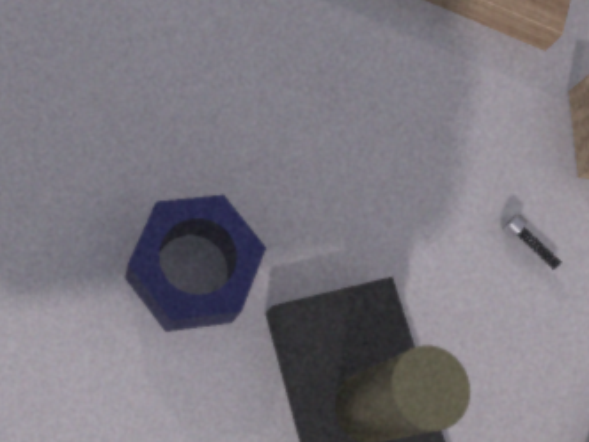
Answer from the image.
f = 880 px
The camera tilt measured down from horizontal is 69°.
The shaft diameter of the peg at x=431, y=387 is 1.8 centimetres.
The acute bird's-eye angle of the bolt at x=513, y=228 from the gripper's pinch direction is 43°.
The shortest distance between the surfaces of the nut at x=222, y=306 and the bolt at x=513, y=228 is 7.7 centimetres.
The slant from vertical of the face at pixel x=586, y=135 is 0°.
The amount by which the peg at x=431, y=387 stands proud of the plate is 4.7 centimetres.
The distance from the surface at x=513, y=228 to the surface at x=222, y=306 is 9.4 centimetres.
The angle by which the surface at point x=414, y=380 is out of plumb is 90°.
